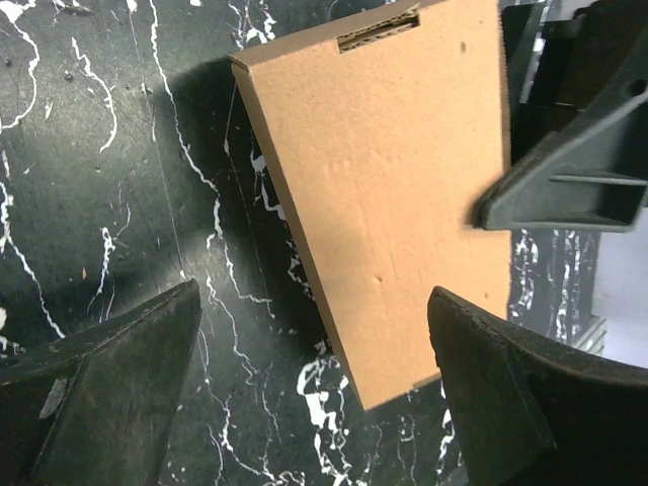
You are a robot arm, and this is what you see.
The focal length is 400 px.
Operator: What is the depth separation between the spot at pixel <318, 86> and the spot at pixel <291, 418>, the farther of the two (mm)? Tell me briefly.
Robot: Around 113 mm deeper.
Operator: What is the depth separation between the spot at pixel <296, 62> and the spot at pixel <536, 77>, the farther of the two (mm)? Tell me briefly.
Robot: Around 98 mm deeper.
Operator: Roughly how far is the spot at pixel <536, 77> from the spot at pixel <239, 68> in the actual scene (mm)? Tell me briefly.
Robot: About 180 mm apart.
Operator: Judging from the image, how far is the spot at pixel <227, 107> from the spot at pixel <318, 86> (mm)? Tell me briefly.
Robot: Close to 68 mm.
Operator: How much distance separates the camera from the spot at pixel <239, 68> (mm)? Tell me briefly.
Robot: Around 138 mm.
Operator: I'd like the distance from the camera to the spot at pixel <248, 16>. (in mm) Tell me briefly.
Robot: Estimated at 182 mm.
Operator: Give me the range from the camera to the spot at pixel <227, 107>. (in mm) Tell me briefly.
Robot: 184 mm.
